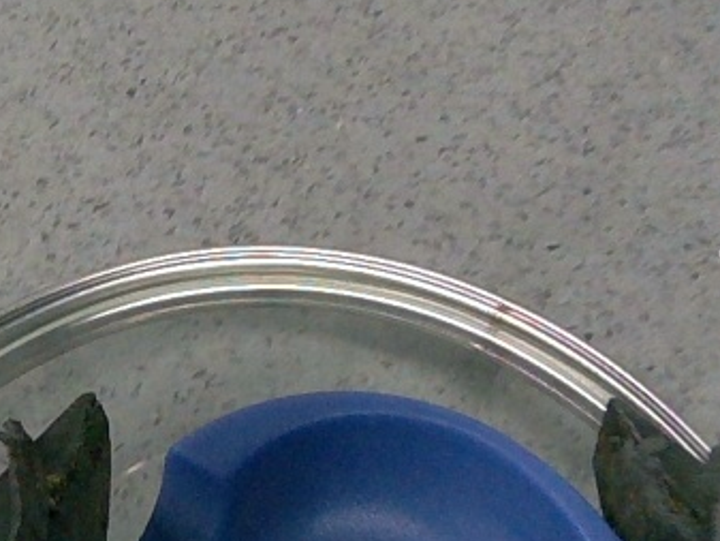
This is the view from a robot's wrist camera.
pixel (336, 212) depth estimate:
210 millimetres
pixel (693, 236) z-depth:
220 millimetres
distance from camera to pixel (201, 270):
147 millimetres
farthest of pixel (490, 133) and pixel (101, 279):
Pixel (490, 133)
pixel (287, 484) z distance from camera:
82 millimetres
